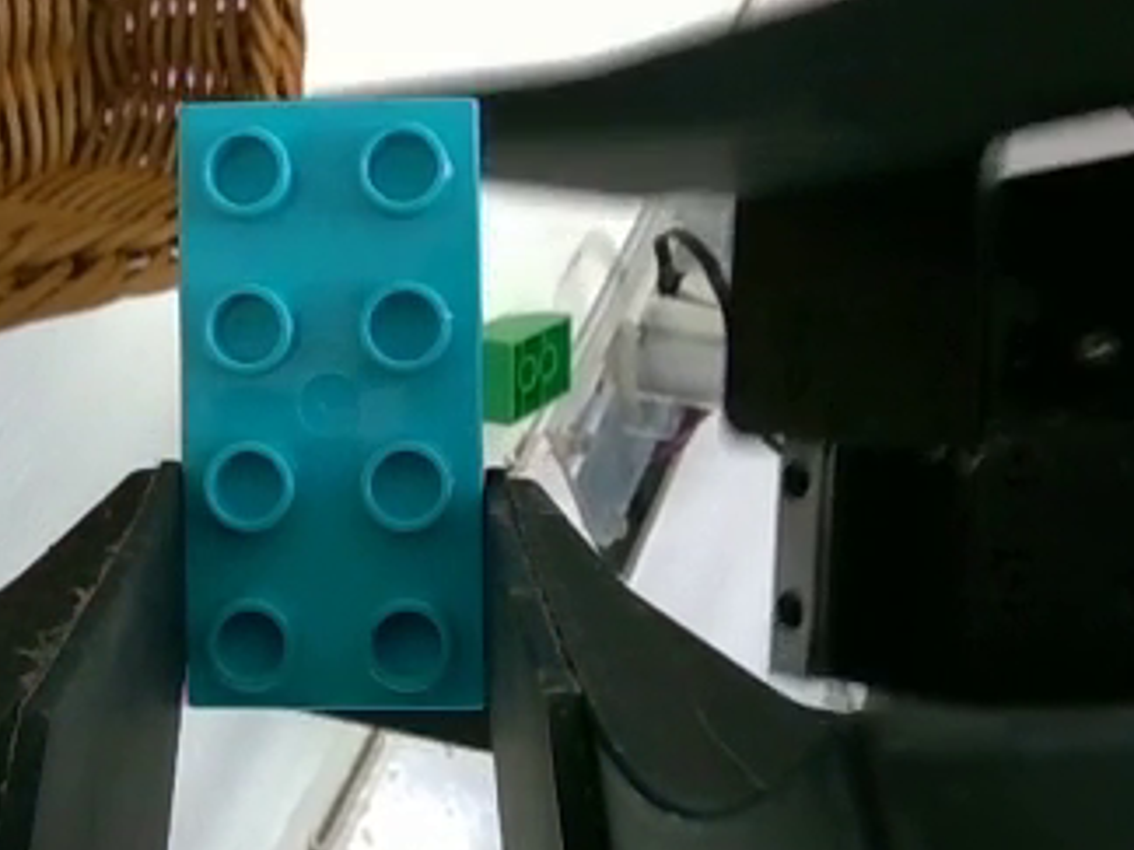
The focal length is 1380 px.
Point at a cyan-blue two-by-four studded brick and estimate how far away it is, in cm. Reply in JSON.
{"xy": [334, 334], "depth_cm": 14.3}
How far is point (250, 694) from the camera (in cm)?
14.2
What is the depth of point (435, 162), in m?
0.14
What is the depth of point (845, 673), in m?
0.20
